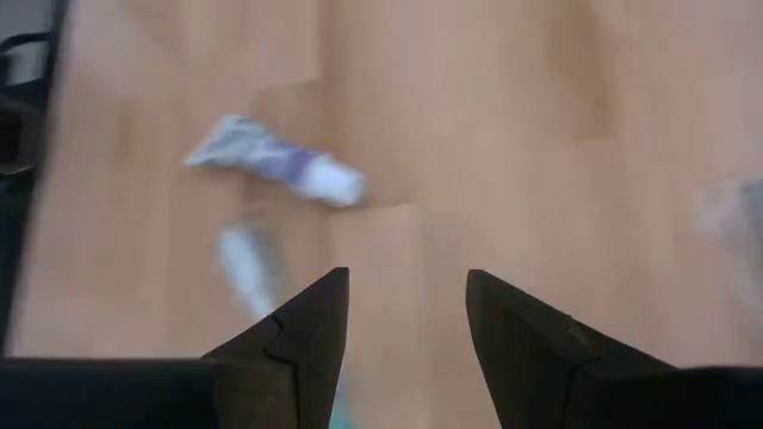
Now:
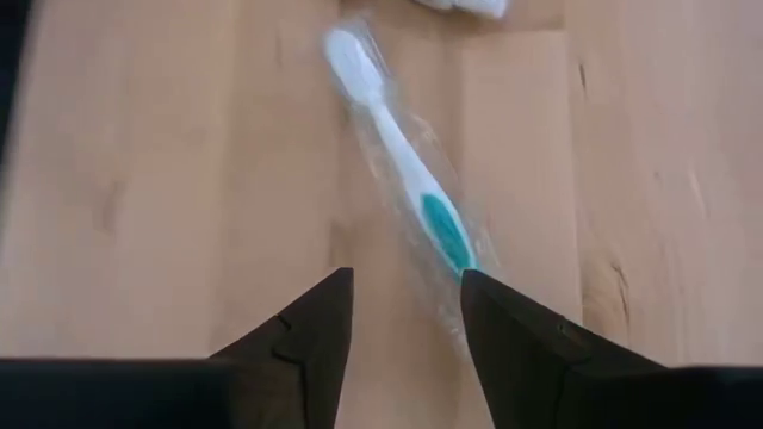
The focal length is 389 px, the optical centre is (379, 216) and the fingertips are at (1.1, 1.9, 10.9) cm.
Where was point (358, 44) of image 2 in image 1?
[241, 244]
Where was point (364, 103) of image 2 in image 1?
[243, 294]
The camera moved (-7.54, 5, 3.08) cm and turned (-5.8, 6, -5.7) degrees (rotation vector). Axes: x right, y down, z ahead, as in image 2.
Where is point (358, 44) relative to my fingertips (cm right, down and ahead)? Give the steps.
Same point in image 1: (241, 244)
Lens distortion: small
Corrected for the turn = (241, 244) rotated by (5.8, -6, 5.7) degrees = (193, 188)
Disparity in x = 193 - 358 = -165 px
Pixels from centre = 193 - 379 = -186 px
Depth = (focal length · move right - pixels from centre · move ahead) / disparity = (389 · (-7.54) - (-186) · 3.08) / (-165) = (-2933.06 - (-572.88)) / (-165) = -2360.18 / (-165) = 14.3 cm
Right of the camera = (x - centre x) · depth / focal length = (358 - 379) · 14.3 / 389 = -0.8 cm
Down from the camera = (y - centre y) · depth / focal length = (44 - 216) · 14.3 / 389 = -6.3 cm
From the fingertips = (right, down, depth) - fingertips = (-0.8, -6.3, 14.3) - (1.1, 1.9, 10.9) = (-1.9, -8.2, 3.4) cm
Is that point where the fingertips would close? no
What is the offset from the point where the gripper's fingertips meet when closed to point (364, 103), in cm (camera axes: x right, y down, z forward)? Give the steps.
Same point in image 1: (243, 294)
Lens distortion: small
Corrected for the turn = (243, 294) rotated by (5.8, -6, 5.7) degrees = (192, 240)
Disparity in x = 192 - 364 = -172 px
Pixels from centre = 192 - 379 = -187 px
Depth = (focal length · move right - pixels from centre · move ahead) / disparity = (389 · (-7.54) - (-187) · 3.08) / (-172) = (-2933.06 - (-575.96)) / (-172) = -2357.1 / (-172) = 13.7 cm
Right of the camera = (x - centre x) · depth / focal length = (364 - 379) · 13.7 / 389 = -0.5 cm
Down from the camera = (y - centre y) · depth / focal length = (103 - 216) · 13.7 / 389 = -4.0 cm
From the fingertips = (right, down, depth) - fingertips = (-0.5, -4.0, 13.7) - (1.1, 1.9, 10.9) = (-1.6, -5.9, 2.8) cm
Is that point where the fingertips would close? no
